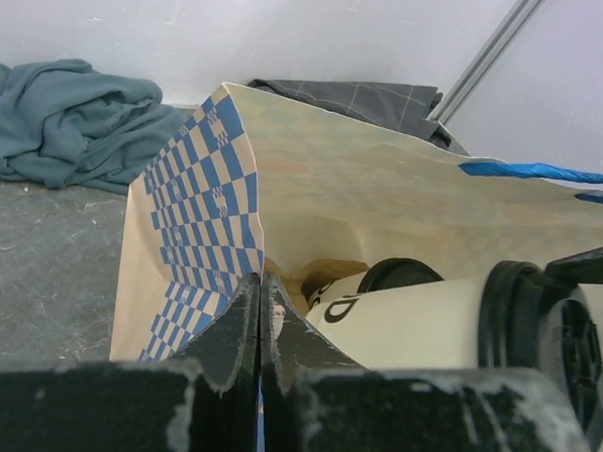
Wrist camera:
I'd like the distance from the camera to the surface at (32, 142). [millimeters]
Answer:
approx. 426 mm
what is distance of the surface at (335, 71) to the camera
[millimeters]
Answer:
approx. 767 mm
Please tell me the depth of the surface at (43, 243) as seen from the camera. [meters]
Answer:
approx. 0.408 m
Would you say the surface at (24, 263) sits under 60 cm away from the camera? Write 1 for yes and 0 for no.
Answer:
1
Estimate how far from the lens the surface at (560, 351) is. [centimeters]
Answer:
approx. 17.4 cm
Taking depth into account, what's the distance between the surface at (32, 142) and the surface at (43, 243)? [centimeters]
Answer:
approx. 10.7 cm
